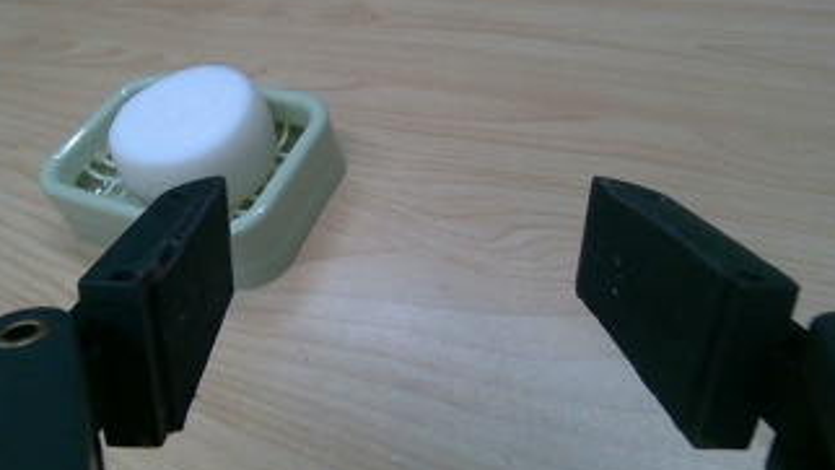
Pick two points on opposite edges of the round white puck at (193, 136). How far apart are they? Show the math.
Real size ≈ 6.5 cm
Endpoints: (110, 136), (273, 136)
Size in the image = 273 − 110 = 163 px
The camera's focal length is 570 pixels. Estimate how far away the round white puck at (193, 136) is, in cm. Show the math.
Distance from the camera = focal length × real size / size in the image = 570 × 6.5 / 163 = 22.7 cm
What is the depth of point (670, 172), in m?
0.227
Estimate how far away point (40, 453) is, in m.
0.049
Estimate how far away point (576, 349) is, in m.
0.188
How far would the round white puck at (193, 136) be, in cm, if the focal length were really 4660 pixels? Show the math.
Distance from the camera = focal length × real size / size in the image = 4660 × 6.5 / 163 = 185.8 cm
